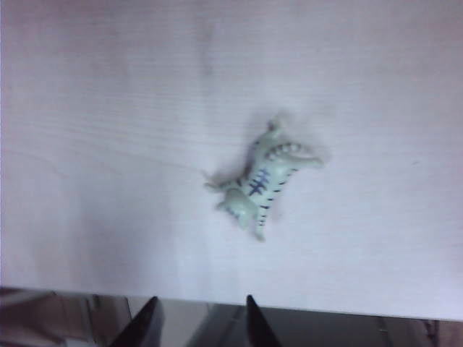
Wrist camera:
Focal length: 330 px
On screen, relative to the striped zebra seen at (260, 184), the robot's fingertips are lower.
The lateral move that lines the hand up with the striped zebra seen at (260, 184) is 2 centimeters right.
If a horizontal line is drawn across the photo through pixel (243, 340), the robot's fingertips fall above it.
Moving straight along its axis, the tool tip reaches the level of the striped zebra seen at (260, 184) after 7 centimeters.
